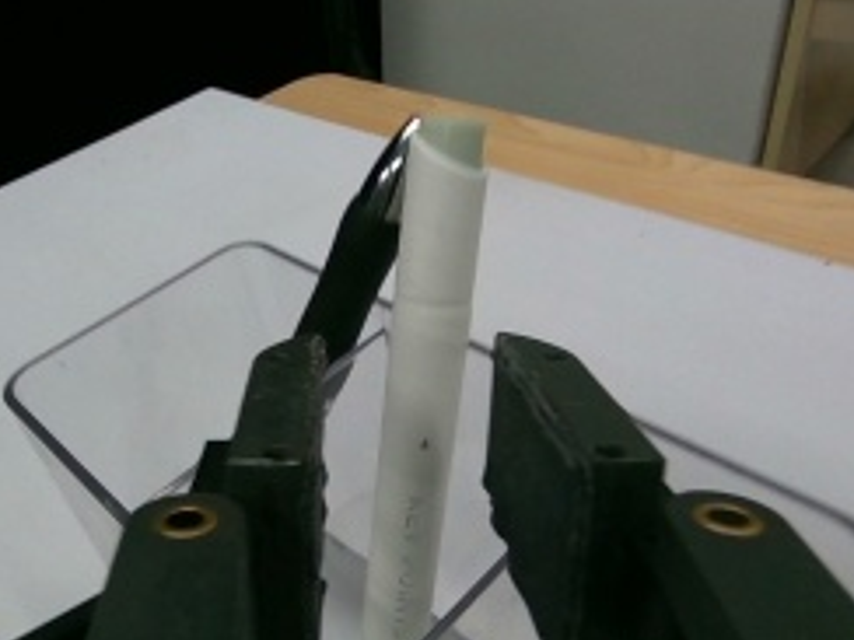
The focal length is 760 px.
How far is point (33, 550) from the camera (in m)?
0.239
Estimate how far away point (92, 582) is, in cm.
22.6
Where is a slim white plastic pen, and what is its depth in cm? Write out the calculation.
Location: (432, 267)
Endpoints: (386, 401), (455, 408)
Apparent size = √((455 - 386)² + (408 - 401)²) = 69 px
Actual size ≈ 1.0 cm
Distance = focal length · actual size / apparent size = 760 · 1.0 / 69 = 11.0 cm
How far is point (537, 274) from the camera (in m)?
0.311
